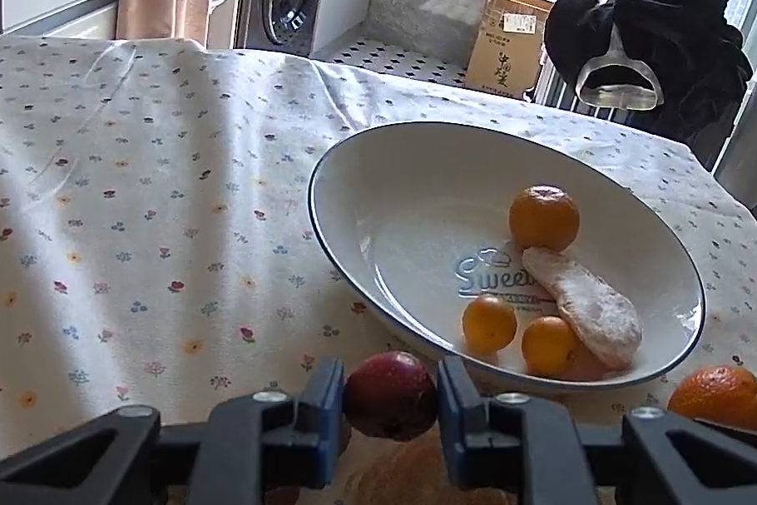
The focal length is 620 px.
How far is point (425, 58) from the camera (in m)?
2.855
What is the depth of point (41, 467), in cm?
7.3
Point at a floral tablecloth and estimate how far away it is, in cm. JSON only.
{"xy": [26, 210], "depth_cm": 26.5}
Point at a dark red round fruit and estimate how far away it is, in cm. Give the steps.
Pixel: (391, 395)
Opposite edges: (390, 351), (390, 439)
Apparent span = 439 − 351 = 88 px
Real span ≈ 2.0 cm
Distance from the camera = focal length × real span ÷ apparent span = 620 × 2.0 ÷ 88 = 14.1 cm
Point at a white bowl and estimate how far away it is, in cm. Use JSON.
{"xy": [400, 185], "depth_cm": 34.8}
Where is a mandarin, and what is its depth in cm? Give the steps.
Pixel: (544, 217)
Opposite edges: (508, 219), (580, 219)
Apparent span = 580 − 508 = 72 px
Real span ≈ 4.0 cm
Distance from the camera = focal length × real span ÷ apparent span = 620 × 4.0 ÷ 72 = 34.4 cm
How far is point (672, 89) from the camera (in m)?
1.141
